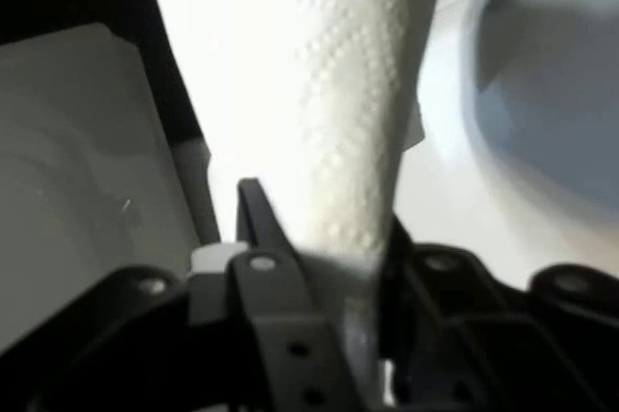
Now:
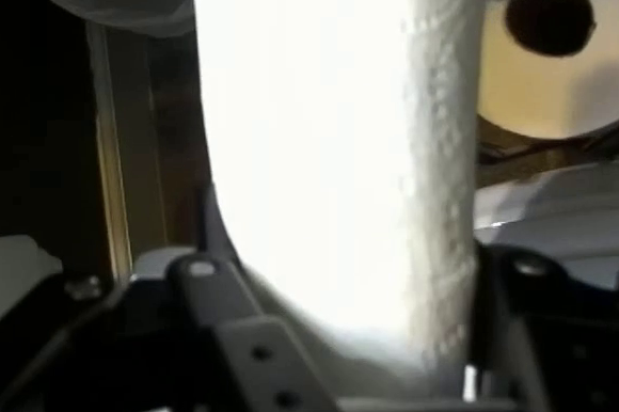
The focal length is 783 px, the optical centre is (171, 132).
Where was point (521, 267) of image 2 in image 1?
on the gripper
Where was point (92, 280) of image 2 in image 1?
on the gripper
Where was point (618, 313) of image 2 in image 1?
on the gripper
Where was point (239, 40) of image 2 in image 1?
moved
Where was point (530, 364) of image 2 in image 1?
on the gripper
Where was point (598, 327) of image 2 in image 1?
on the gripper
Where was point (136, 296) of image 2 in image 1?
on the gripper
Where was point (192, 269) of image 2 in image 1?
on the gripper
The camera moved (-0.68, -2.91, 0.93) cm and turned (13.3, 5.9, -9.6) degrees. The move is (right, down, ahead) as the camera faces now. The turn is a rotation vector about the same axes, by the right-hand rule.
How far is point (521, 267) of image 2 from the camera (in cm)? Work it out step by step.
In image 1: it moves with the camera, so can't triangulate
Depth ≈ 12.6 cm
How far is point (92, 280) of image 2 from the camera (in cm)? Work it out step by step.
In image 1: it moves with the camera, so can't triangulate
Depth ≈ 12.2 cm
